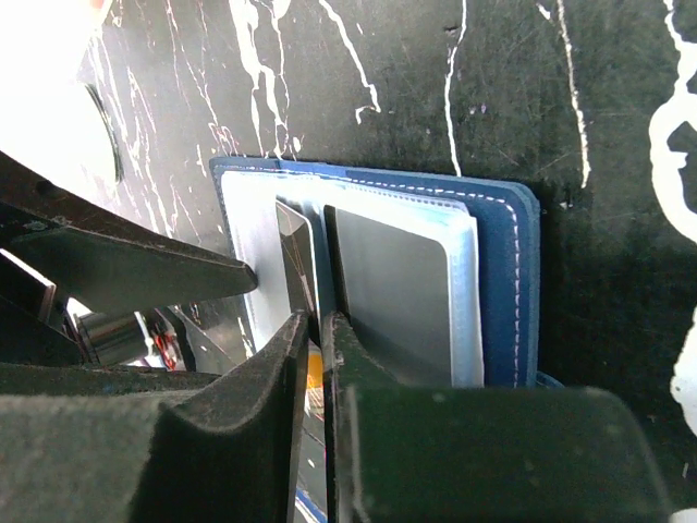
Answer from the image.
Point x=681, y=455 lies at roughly 0.09 metres from the camera.
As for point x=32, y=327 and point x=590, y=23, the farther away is point x=32, y=327.
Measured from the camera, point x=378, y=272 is 0.12 metres away.
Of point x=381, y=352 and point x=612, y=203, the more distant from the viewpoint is point x=381, y=352.
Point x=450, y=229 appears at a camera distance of 0.10 metres.
